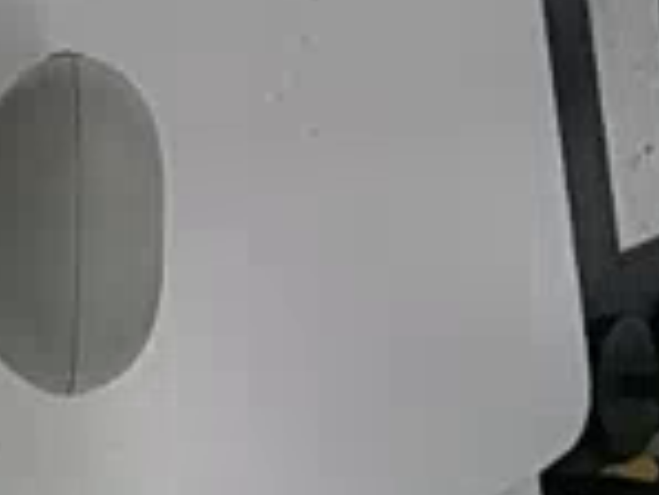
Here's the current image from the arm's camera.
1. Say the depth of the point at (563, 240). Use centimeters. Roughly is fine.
56 centimeters
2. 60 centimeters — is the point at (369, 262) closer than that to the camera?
Yes
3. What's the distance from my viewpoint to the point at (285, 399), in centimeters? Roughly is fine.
38 centimeters
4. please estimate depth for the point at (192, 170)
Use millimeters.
350 millimeters
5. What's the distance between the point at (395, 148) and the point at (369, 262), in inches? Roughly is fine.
2 inches
